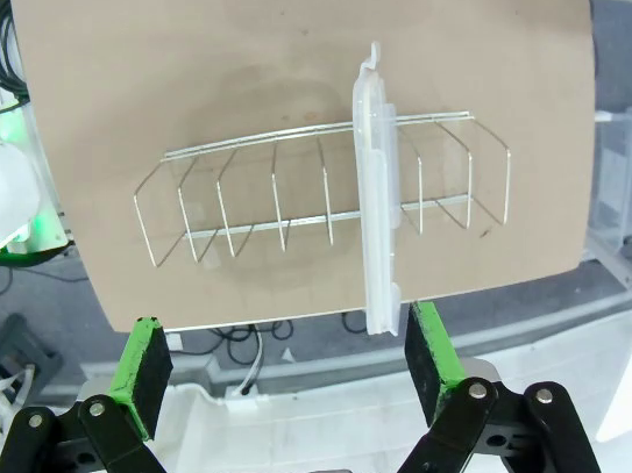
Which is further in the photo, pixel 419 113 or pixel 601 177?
pixel 601 177

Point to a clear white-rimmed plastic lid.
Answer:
(377,198)

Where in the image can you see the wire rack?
(225, 221)

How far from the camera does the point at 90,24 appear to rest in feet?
1.08

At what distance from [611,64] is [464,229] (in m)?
1.28

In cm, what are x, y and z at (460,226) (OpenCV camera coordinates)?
(15.3, -1.1, 43.3)

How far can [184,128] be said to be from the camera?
1.244 feet

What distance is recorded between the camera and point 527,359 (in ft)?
4.97

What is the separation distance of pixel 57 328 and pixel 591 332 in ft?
7.55

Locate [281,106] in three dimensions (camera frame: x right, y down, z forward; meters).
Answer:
(-0.031, -0.119, 0.375)

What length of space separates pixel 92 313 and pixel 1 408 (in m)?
0.56

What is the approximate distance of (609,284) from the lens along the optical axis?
1.56 m

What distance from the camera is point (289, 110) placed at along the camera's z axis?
1.236 ft

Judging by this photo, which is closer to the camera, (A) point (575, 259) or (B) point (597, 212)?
(A) point (575, 259)

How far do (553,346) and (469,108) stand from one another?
1.54 meters

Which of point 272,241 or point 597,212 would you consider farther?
point 597,212

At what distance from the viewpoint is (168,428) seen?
1396mm

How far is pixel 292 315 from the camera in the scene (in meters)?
0.47

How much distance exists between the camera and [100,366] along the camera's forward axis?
5.386 ft
